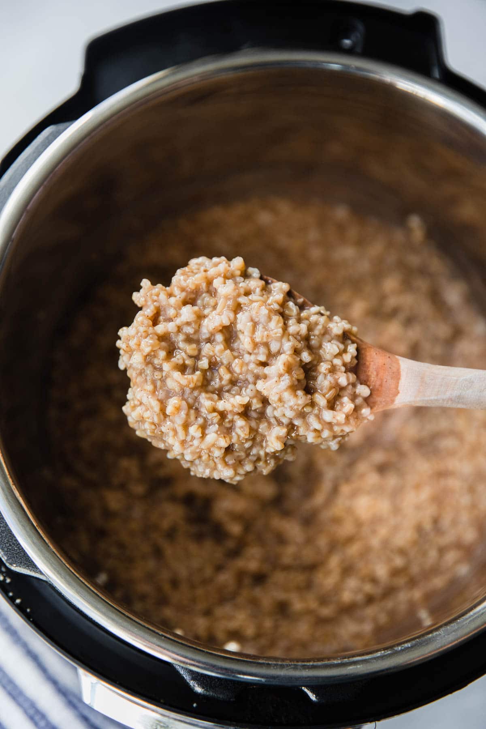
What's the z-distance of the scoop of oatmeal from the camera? From the look of it, the scoop of oatmeal is 28.0 cm from the camera.
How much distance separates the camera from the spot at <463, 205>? The depth of the spot at <463, 205> is 34.9 cm.
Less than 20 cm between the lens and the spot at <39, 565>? No.
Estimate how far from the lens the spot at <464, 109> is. The depth of the spot at <464, 109> is 31.0 cm.
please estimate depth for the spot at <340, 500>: From where the picture was taken, the spot at <340, 500> is about 36.5 cm away.
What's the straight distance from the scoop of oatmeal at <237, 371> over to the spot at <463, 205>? As the crow flies, the scoop of oatmeal at <237, 371> to the spot at <463, 205> is 12.2 cm.
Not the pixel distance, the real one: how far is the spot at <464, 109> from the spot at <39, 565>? The real-world distance between the spot at <464, 109> and the spot at <39, 565> is approximately 19.3 cm.
